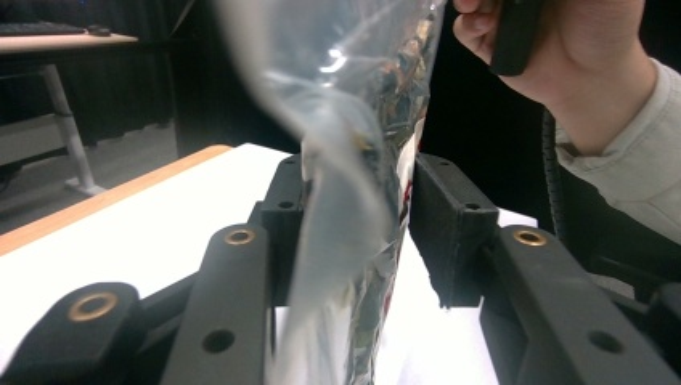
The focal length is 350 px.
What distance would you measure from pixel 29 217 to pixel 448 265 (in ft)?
6.284

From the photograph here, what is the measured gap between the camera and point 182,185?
0.508m

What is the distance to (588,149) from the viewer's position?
28.8cm

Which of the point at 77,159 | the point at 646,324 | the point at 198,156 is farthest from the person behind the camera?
the point at 77,159

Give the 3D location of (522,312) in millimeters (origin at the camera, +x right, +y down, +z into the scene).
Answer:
(33, 21, 62)

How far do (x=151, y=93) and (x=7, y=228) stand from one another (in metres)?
1.224

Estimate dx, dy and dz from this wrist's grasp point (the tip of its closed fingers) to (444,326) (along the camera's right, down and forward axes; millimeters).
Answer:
(89, 126, 208)

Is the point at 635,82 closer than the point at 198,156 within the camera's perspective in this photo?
Yes

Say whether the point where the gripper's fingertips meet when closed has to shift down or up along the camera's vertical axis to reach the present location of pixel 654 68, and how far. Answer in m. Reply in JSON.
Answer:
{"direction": "up", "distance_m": 0.083}

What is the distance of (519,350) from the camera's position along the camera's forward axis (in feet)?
0.222

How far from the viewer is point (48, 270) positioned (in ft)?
1.121

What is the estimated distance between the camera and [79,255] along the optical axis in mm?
363

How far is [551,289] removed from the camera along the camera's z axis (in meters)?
0.061

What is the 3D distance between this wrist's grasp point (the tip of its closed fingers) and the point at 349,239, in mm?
26

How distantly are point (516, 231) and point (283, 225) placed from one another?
5.4 cm

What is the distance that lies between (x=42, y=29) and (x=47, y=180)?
2.820 ft

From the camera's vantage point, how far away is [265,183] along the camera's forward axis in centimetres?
52.9

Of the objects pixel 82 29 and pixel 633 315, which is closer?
pixel 633 315

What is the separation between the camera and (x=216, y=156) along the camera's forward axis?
60.1 centimetres

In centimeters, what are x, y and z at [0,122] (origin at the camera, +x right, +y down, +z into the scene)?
(-158.4, -32.8, 161.7)

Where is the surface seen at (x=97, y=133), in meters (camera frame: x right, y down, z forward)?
(-1.459, -0.354, 2.073)

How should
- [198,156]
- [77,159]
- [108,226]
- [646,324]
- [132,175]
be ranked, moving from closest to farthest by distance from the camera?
1. [646,324]
2. [108,226]
3. [198,156]
4. [77,159]
5. [132,175]

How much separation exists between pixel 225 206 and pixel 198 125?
1.063m

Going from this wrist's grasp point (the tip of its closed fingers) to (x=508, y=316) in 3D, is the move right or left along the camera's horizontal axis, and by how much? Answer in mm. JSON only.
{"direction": "right", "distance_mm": 30}

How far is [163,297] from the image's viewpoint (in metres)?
0.068

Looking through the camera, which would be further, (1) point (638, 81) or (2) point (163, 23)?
(2) point (163, 23)

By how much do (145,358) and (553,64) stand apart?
29.0 cm
